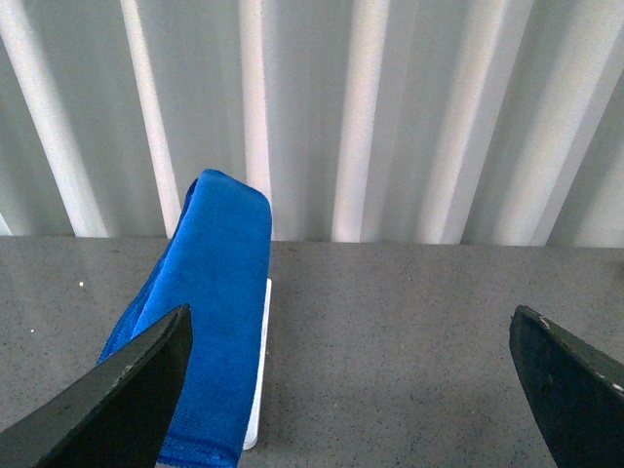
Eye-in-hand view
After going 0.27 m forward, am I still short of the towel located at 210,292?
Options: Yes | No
No
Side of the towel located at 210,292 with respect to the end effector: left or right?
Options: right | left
left
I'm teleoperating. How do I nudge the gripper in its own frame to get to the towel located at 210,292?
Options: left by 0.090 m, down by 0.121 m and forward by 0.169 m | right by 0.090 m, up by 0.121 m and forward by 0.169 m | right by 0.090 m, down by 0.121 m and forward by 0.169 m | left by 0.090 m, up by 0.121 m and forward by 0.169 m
left by 0.090 m, down by 0.121 m and forward by 0.169 m
